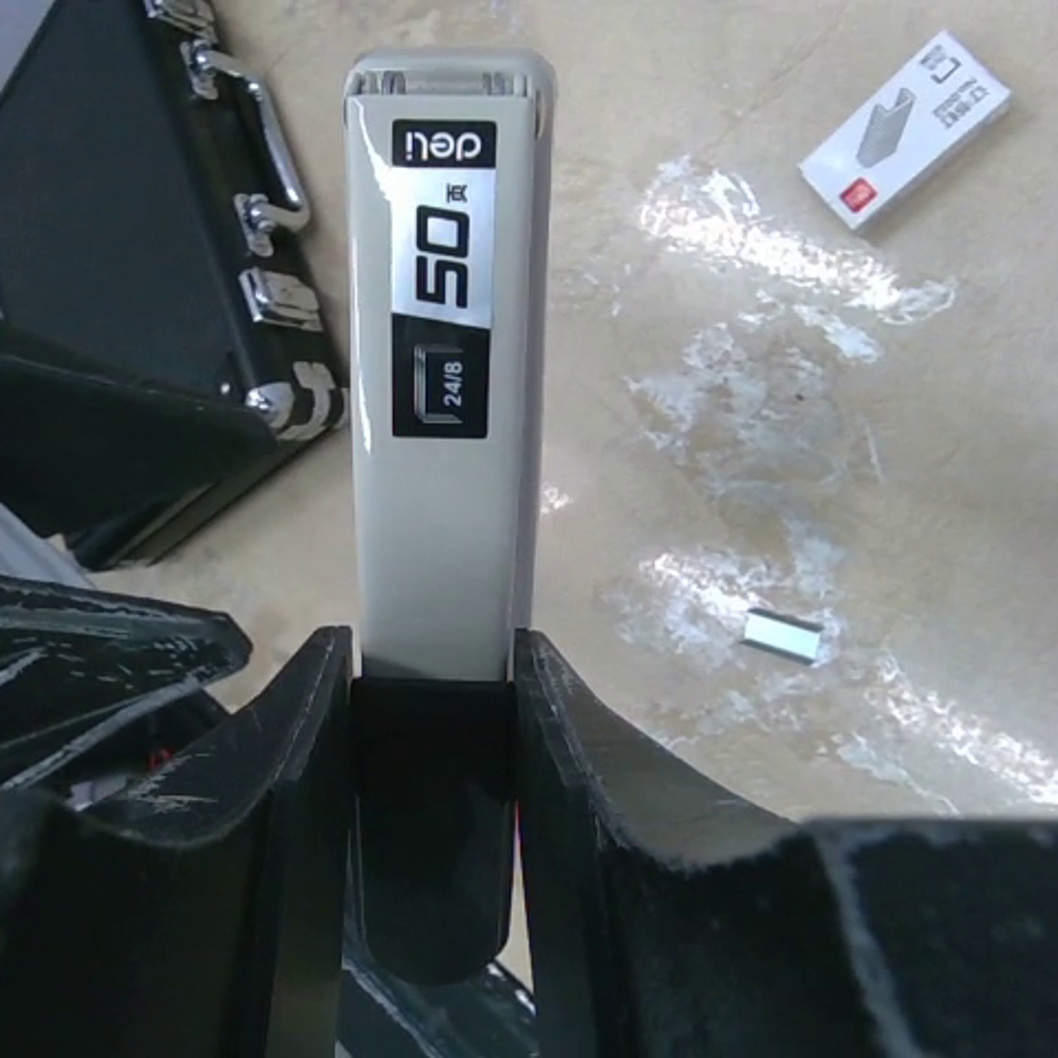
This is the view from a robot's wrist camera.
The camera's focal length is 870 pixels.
required jaw opening for the small white box seen at (x=944, y=98):
0.03 m
